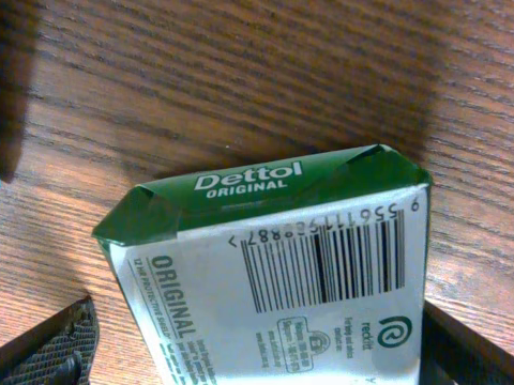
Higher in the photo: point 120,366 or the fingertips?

the fingertips

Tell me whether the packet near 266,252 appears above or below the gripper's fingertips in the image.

above

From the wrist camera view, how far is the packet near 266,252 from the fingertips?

4.8 centimeters

